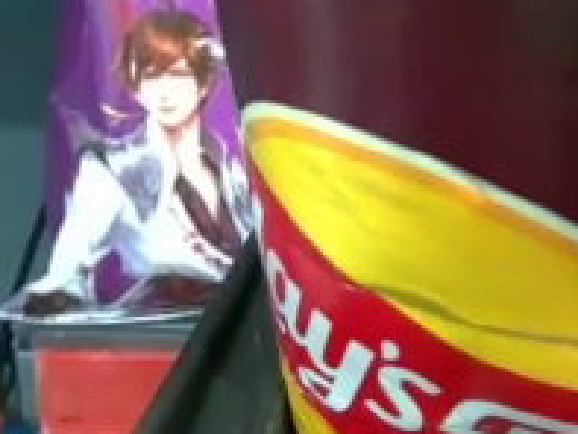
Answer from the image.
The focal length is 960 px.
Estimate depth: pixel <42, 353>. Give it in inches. 14.8 in from the camera.
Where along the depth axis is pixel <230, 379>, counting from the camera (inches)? 3.9 in or so.
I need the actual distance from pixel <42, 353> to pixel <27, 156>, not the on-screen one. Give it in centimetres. It's about 11.2 cm.
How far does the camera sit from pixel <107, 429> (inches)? Around 15.0 in.
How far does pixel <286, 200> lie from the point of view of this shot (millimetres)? The depth is 68 mm.
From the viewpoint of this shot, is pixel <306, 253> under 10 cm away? yes
